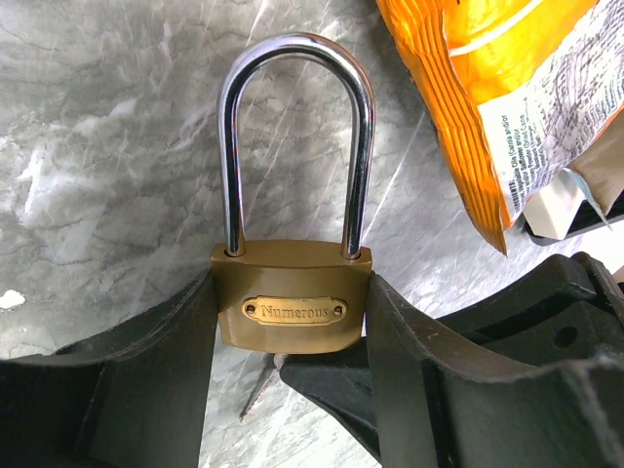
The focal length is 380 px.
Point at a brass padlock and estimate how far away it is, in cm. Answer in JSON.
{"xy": [291, 296], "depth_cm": 13.5}
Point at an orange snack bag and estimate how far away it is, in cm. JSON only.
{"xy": [519, 78], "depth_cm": 12.4}
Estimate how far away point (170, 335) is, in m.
0.089
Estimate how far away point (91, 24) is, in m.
0.100
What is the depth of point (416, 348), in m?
0.079
